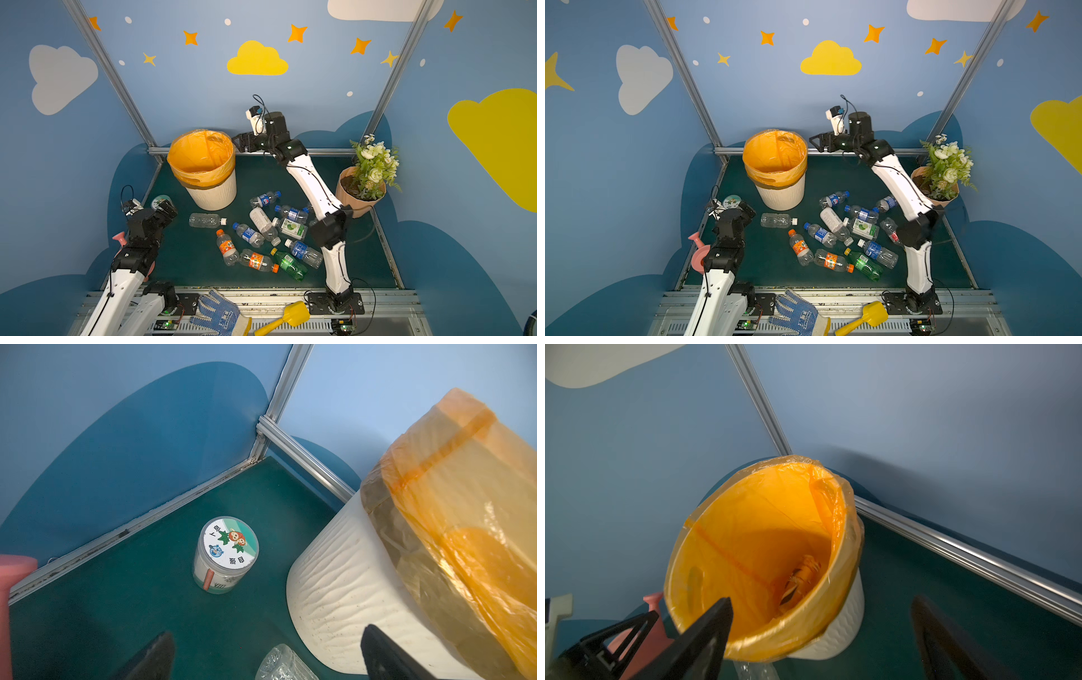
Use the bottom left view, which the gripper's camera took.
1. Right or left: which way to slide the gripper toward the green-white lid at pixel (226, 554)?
Left
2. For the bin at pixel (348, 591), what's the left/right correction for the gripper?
0.09 metres to the right
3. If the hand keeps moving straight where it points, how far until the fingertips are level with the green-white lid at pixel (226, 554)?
0.13 metres
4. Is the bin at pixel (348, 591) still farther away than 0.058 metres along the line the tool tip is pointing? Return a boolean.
True
